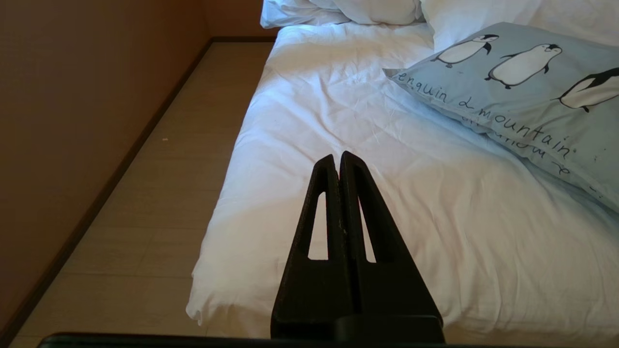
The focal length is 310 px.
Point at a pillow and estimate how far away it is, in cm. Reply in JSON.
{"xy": [522, 91], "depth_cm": 51.6}
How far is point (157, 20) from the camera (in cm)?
170.8
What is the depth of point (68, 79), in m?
1.13
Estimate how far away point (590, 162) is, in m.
0.44
